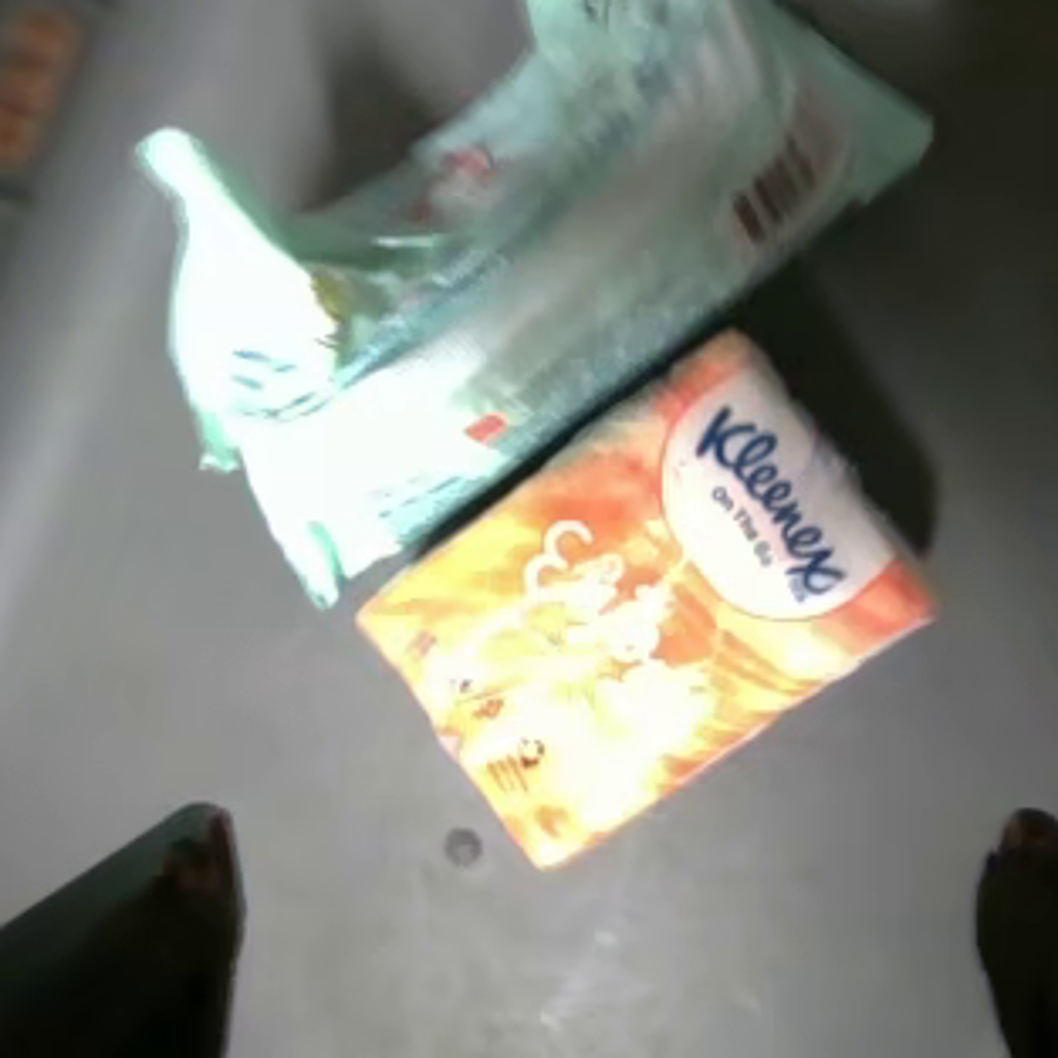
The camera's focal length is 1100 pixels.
- If the pale green packet located at (403, 329) and the glossy orange packet located at (681, 579) swapped places, would the pale green packet located at (403, 329) end up farther right in the picture?
[A] no
[B] yes
- [B] yes
- Which side of the glossy orange packet located at (681, 579) is the midpoint between the pale green packet located at (403, 329) and the glossy orange packet located at (681, 579), right or left?
[A] right
[B] left
- [B] left
